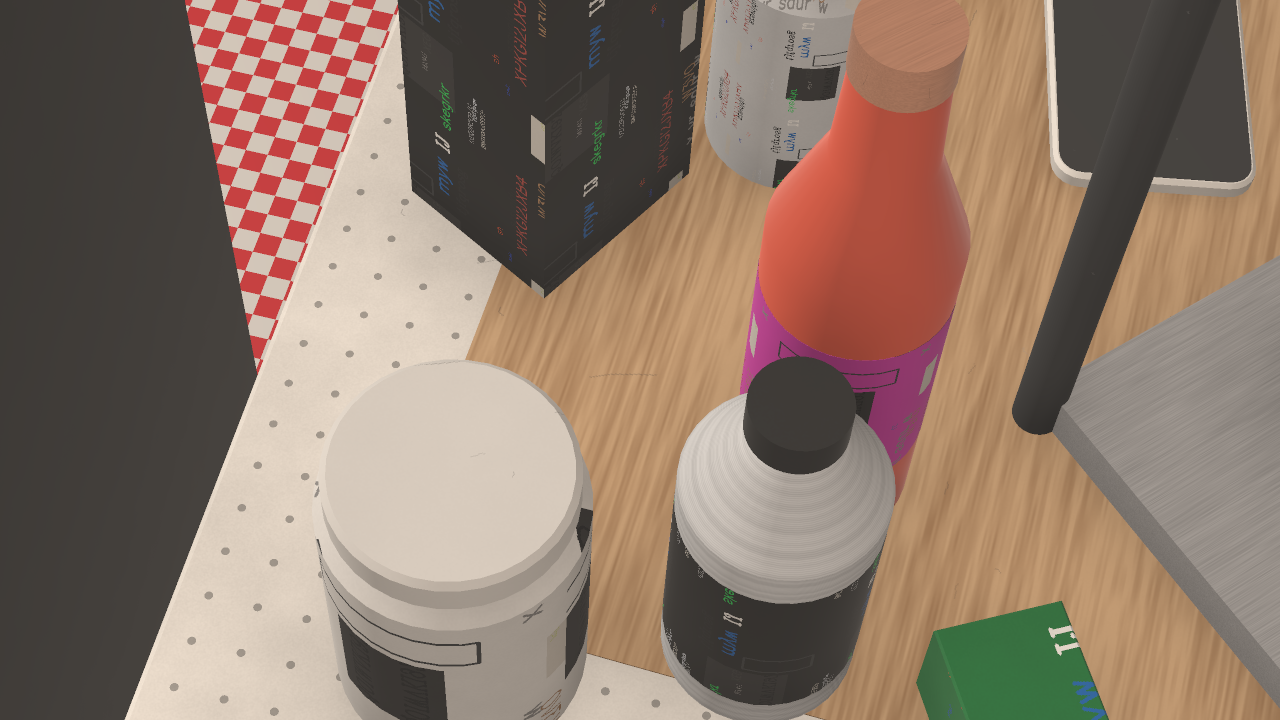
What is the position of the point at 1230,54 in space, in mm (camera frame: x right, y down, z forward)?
(223, -115, 893)

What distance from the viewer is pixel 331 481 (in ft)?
2.145

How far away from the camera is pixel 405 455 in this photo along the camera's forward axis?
659 millimetres

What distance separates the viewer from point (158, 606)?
5.111 feet

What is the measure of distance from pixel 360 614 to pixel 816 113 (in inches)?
10.20

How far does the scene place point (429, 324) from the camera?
2.717ft

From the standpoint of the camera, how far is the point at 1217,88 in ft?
2.902

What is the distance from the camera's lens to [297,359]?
0.819 m

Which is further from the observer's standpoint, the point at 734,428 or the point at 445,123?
the point at 445,123

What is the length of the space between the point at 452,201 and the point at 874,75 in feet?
0.863

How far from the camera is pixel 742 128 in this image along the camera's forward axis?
836mm

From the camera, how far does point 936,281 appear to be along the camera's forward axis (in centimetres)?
67.1

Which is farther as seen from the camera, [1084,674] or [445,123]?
[445,123]

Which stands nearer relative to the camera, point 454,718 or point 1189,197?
point 454,718

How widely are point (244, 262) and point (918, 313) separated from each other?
1.297 m

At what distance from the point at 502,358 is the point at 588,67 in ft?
0.404

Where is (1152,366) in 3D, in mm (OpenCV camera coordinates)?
(175, 2, 809)
